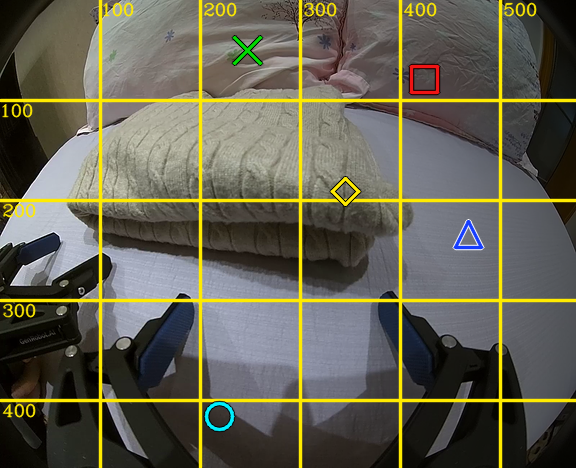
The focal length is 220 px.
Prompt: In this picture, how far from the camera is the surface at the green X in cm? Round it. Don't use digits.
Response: Twenty-three centimetres

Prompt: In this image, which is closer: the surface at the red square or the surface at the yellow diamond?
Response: The surface at the yellow diamond

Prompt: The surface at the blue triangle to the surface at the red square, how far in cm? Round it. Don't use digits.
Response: Twenty-five centimetres

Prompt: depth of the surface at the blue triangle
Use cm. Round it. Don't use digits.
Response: Fifteen centimetres

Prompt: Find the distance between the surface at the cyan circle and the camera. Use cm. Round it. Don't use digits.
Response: Eight centimetres

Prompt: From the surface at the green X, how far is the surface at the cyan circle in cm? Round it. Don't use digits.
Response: Thirty-eight centimetres

